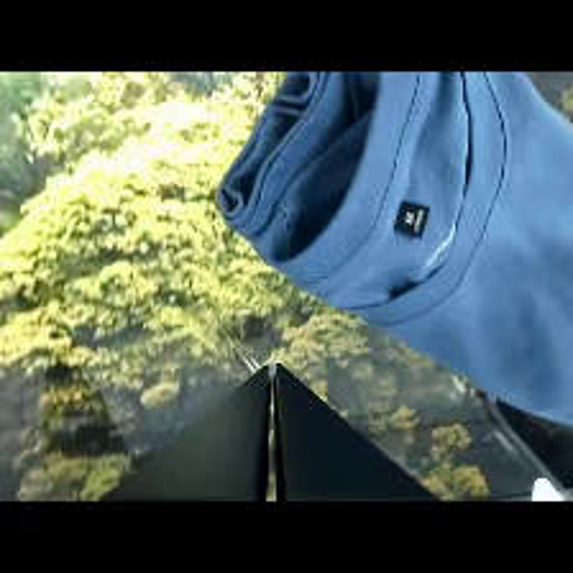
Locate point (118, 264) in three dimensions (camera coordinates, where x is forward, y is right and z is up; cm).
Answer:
(30.6, -7.4, 1.6)

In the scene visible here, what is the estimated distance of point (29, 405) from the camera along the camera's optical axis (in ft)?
1.025

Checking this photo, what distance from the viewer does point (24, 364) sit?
306 millimetres

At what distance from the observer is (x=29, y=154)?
0.281m

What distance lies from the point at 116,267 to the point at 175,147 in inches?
2.60

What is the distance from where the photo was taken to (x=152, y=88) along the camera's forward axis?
11.35 inches

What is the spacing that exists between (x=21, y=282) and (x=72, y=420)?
0.078 meters

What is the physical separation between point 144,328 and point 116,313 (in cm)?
1.7

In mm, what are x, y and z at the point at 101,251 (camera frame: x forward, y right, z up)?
(301, -81, 22)

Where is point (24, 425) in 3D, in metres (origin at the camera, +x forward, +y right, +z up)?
(0.314, -0.124, -0.066)

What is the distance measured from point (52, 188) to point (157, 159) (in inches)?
2.00

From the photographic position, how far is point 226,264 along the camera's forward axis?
0.323 metres

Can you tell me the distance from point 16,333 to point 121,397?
63 mm

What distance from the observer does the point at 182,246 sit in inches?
12.33

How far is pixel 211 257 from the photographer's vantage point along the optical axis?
319mm

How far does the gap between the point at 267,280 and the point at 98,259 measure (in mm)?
89

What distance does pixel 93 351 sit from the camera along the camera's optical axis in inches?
12.37

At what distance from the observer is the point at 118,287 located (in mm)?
309
